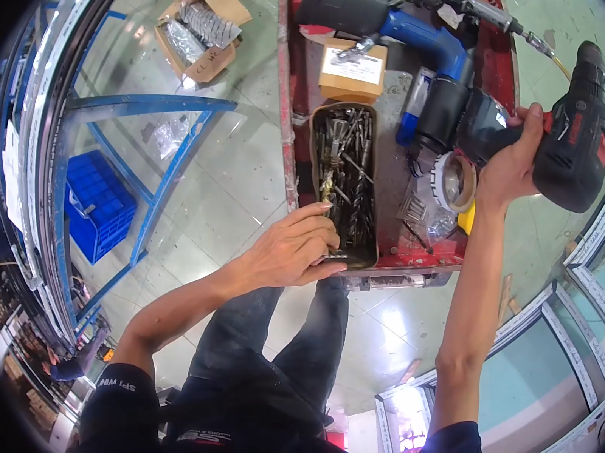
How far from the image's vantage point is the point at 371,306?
50.52 inches

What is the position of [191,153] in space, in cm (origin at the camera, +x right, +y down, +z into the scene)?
(-54.5, -34.5, 99.5)

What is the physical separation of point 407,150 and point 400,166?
29 millimetres

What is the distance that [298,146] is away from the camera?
1.053ft

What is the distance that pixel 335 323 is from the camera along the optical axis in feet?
1.89

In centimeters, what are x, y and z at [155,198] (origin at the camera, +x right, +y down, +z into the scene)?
(-69.3, -12.7, 92.7)

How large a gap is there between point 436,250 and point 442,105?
0.25m

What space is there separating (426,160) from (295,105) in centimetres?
21.9

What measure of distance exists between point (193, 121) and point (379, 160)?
3.117 feet

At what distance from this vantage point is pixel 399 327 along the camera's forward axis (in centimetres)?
135.2

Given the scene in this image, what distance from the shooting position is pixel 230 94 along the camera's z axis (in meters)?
0.85

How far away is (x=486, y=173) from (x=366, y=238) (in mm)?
217

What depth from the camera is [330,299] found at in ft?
2.06

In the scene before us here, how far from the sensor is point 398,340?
138.5 cm

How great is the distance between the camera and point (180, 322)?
0.28 meters

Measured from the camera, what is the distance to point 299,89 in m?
0.29

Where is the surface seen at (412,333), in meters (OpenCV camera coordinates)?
(0.747, 0.755, 1.356)

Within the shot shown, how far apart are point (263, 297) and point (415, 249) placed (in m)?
0.39
